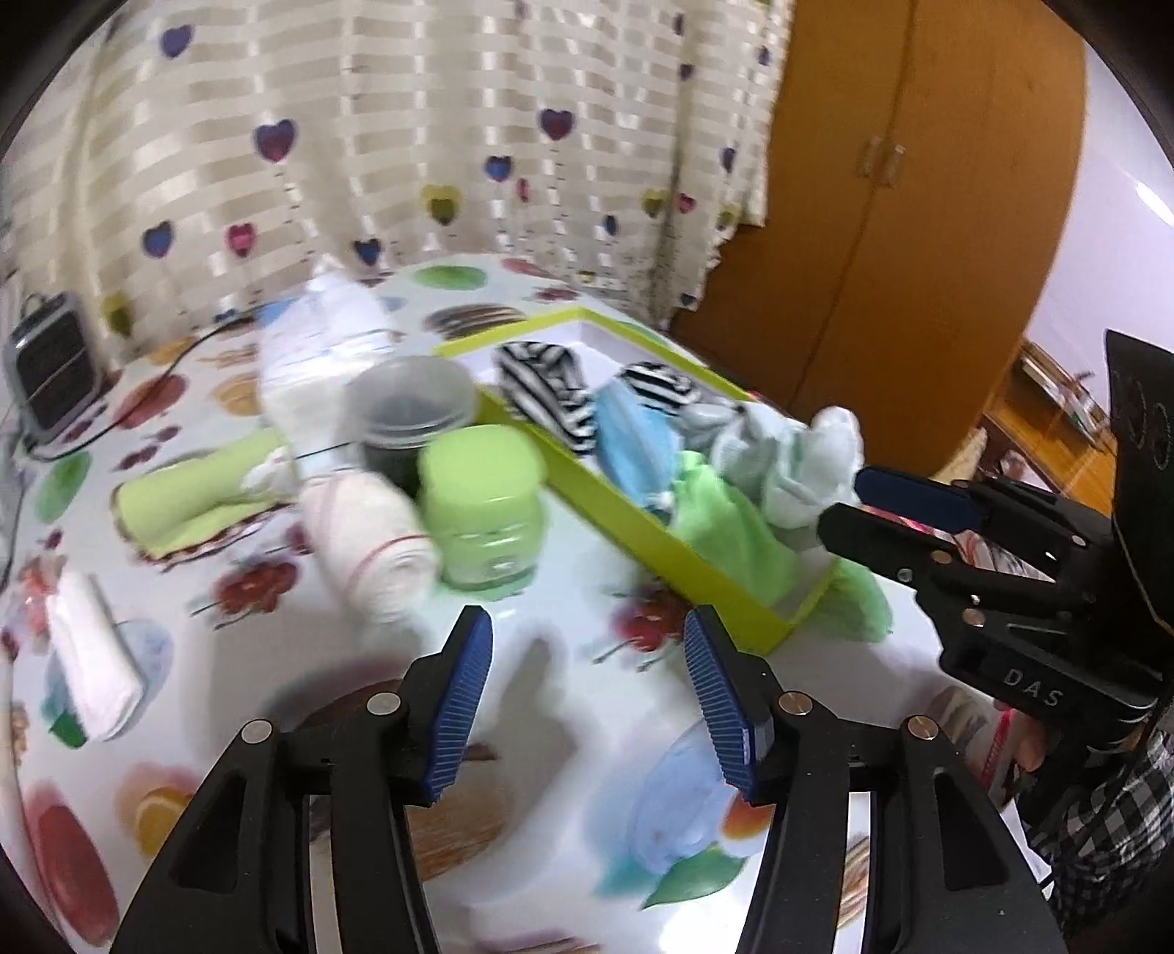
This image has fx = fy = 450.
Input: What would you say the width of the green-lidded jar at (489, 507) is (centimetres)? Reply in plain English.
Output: To fit around the green-lidded jar at (489, 507), the fingers should spread 5.2cm.
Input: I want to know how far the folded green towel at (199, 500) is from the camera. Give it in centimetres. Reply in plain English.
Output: Measured from the camera, the folded green towel at (199, 500) is 16.0cm away.
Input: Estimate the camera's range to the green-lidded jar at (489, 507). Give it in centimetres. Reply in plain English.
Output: The camera sees the green-lidded jar at (489, 507) at a depth of 16.7cm.
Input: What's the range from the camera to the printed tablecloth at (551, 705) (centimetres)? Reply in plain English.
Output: The estimated depth of the printed tablecloth at (551, 705) from the camera is 17.1cm.
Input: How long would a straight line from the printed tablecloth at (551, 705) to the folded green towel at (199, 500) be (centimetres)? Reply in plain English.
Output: The estimated distance from the folded green towel at (199, 500) to the printed tablecloth at (551, 705) is 19.3cm.
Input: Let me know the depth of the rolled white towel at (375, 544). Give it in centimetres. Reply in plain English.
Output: Looking through the camera, the rolled white towel at (375, 544) is about 16.0cm away.
